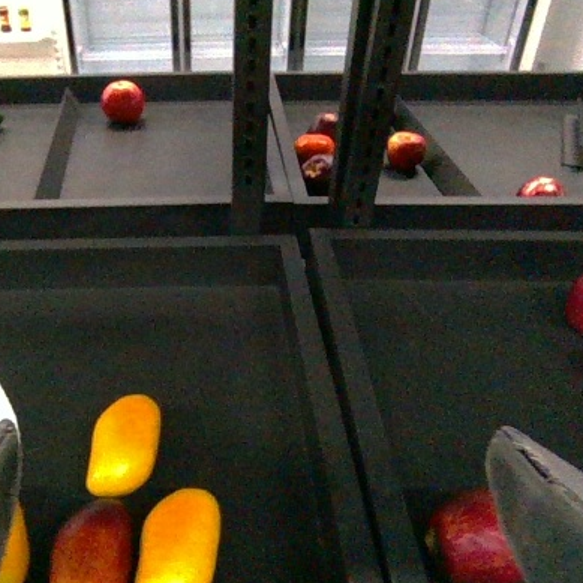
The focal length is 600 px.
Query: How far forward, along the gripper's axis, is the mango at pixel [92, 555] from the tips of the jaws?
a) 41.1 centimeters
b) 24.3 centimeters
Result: b
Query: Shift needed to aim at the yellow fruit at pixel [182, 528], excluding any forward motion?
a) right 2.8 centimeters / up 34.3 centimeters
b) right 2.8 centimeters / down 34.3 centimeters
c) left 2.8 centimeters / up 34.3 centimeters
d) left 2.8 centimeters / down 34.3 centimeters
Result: d
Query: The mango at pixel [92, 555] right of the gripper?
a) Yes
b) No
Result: b
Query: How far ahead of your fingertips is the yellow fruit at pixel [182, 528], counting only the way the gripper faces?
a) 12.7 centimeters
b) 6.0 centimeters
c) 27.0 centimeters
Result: c
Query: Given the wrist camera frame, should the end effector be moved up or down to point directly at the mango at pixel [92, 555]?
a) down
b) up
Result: a
